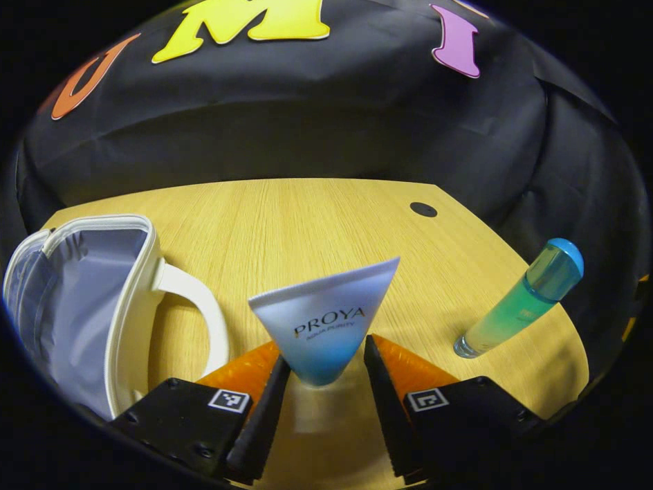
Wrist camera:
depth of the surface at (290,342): 8.7 cm
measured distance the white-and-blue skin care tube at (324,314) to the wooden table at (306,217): 24.1 cm
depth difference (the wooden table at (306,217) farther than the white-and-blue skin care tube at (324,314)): 22.8 cm
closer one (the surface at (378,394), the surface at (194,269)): the surface at (378,394)
